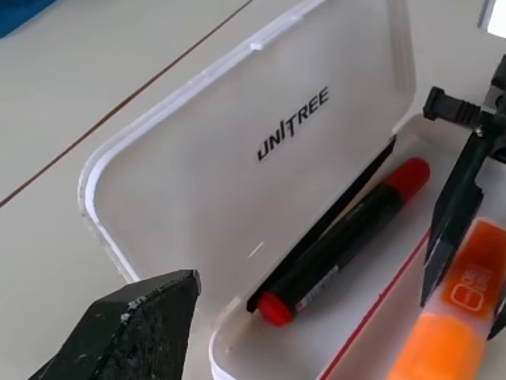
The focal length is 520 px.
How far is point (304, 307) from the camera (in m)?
0.24
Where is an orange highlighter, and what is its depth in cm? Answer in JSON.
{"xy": [455, 329], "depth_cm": 18.5}
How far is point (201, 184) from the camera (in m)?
0.20
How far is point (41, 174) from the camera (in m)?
0.28
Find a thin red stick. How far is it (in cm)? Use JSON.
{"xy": [358, 329], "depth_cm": 23.3}
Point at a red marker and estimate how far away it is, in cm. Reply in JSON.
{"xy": [337, 242], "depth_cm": 24.9}
